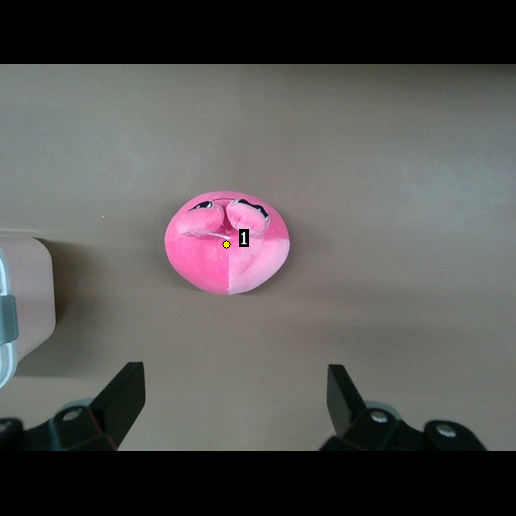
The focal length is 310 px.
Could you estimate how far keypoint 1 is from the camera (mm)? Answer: The depth is 424mm.
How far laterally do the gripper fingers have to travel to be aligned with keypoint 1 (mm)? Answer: I'd say 31mm to the left.
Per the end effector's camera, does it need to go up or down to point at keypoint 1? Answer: Up in the wrist-cam view.
